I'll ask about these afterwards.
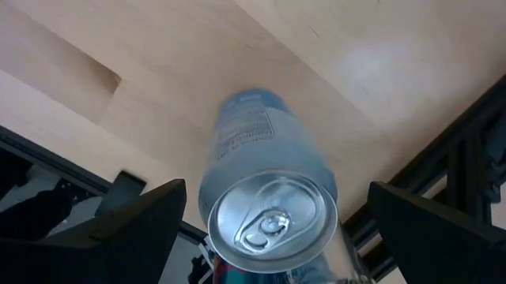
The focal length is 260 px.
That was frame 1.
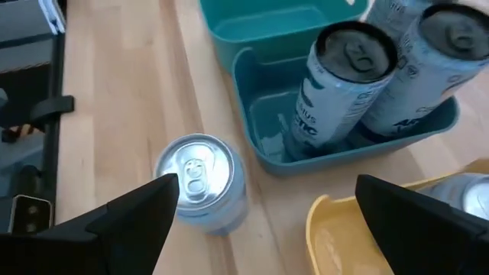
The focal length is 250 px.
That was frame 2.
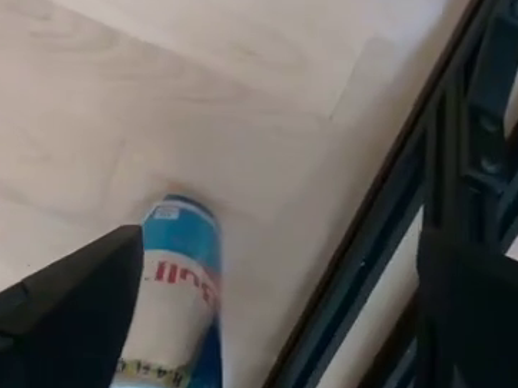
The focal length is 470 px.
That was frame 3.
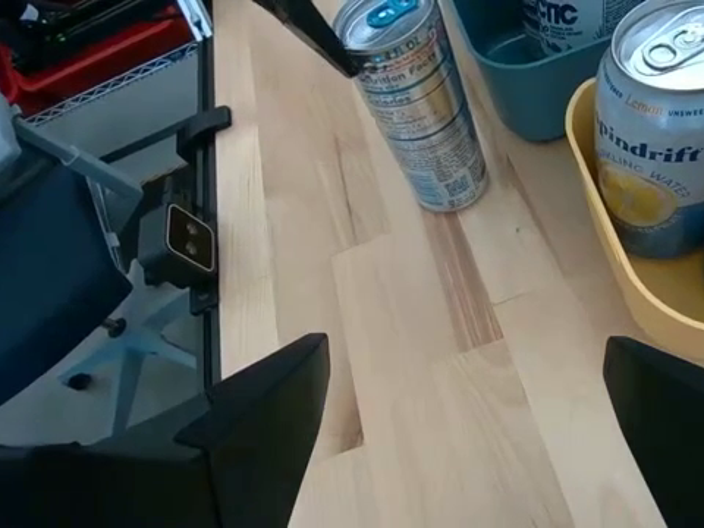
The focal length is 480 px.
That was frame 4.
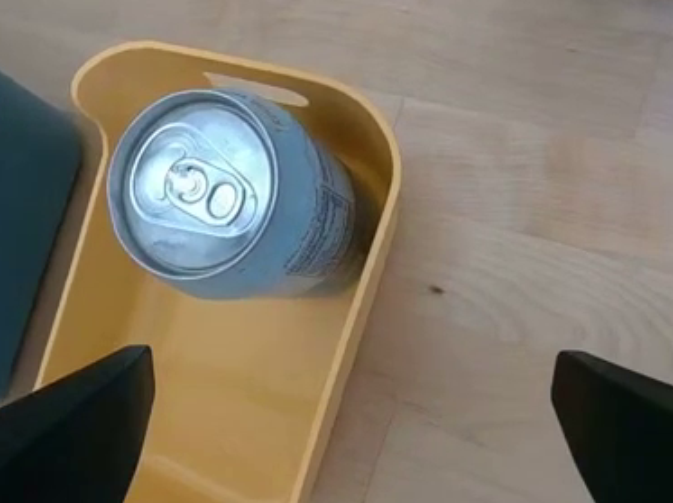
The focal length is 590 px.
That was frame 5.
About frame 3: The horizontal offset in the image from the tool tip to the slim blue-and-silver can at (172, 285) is 34 millimetres to the left.
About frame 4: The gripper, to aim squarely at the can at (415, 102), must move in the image up.
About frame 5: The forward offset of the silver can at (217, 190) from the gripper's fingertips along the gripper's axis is 65 millimetres.
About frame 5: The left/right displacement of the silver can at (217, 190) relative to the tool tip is 33 millimetres to the left.
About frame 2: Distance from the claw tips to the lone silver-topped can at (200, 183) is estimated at 69 millimetres.
